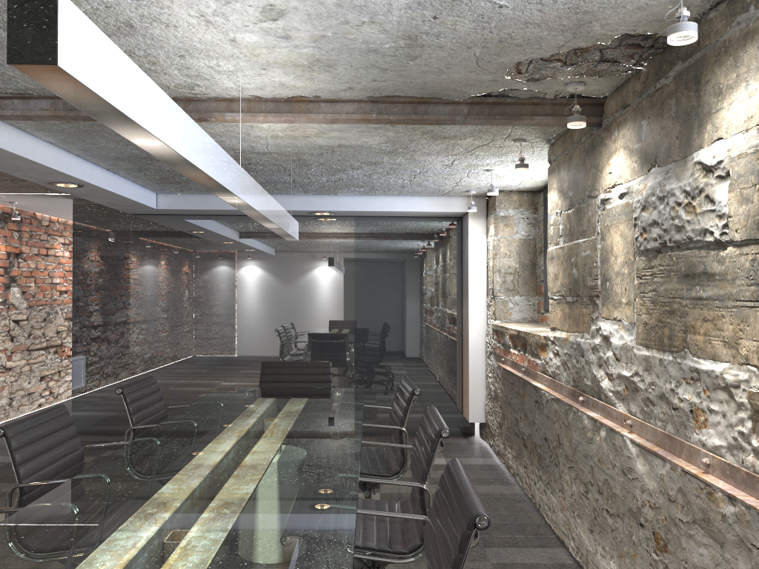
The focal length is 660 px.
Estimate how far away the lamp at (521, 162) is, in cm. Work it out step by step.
Opposite edges: (519, 138), (522, 173)
Actual span ≈ 19.3 cm
Apparent span = √((522 − 519)² + (173 − 138)²) = 35 px
Distance = focal length × actual span ÷ apparent span = 660 × 19.3 ÷ 35 = 363.9 cm
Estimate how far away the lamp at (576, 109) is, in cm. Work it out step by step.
Opposite edges: (576, 81), (577, 129)
Actual span ≈ 19.3 cm
Apparent span = √((577 − 576)² + (129 − 81)²) = 48 px
Distance = focal length × actual span ÷ apparent span = 660 × 19.3 ÷ 48 = 265.4 cm
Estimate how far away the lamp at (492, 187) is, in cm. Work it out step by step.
Opposite edges: (492, 168), (492, 196)
Actual span ≈ 19.2 cm
Apparent span = 196 − 168 = 28 px
Distance = focal length × actual span ÷ apparent span = 660 × 19.2 ÷ 28 = 452.6 cm
